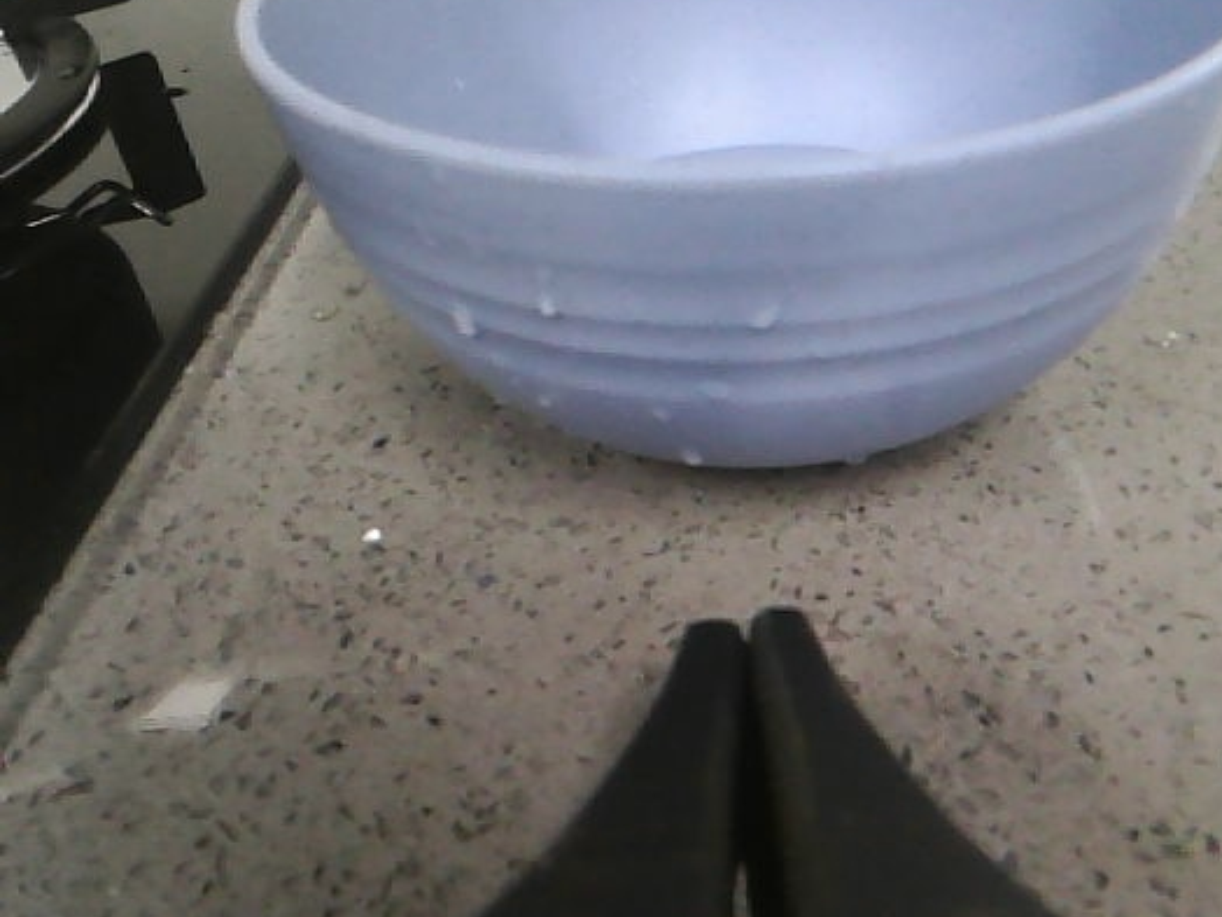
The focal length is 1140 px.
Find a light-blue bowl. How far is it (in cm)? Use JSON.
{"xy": [950, 64], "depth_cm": 23.1}
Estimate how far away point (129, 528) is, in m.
0.18
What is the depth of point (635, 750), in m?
0.09
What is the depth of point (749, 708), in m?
0.09
